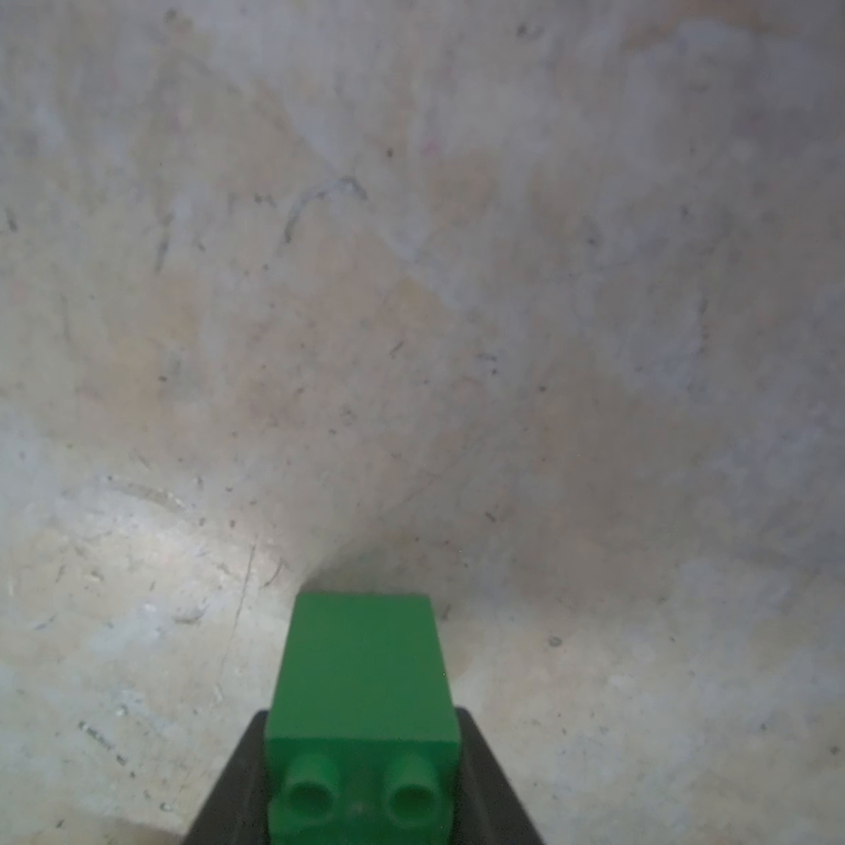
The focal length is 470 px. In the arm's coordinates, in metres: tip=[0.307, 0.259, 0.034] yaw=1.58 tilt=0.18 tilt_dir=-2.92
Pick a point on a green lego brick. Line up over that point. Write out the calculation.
Green lego brick: pixel (360, 680)
Spot straight below the gripper: (369, 719)
Gap right in the image: about -0.002 m
Gap up in the image: about 0.014 m
Image right, in the arm's axes = (cos(yaw), sin(yaw)) = (cos(1.58), sin(1.58)) = (-0.009, 1.000)
Image up, in the arm's axes = (-sin(yaw), cos(yaw)) = (-1.000, -0.009)
Move = gap right * image right + gap up * image up = -0.002 * (-0.009, 1.000) + 0.014 * (-1.000, -0.009) = (-0.014, -0.002) m
Target = tip + move = (0.307, 0.259) + (-0.014, -0.002) = (0.293, 0.257) m
Length of the move = sqrt((-0.014)^2 + (-0.002)^2) = 0.014 m
Lined up to begin with (within 0.02 m)? 0.014 < 0.02, so yes
